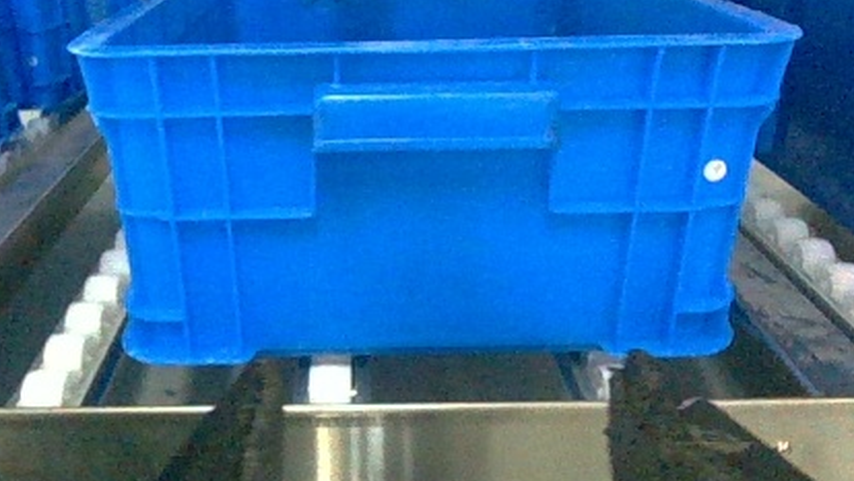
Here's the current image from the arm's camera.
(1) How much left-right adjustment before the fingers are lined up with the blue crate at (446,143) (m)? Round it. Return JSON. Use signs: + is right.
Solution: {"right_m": 0.03}
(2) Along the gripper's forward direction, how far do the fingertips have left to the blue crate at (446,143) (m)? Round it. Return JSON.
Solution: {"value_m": 0.25}
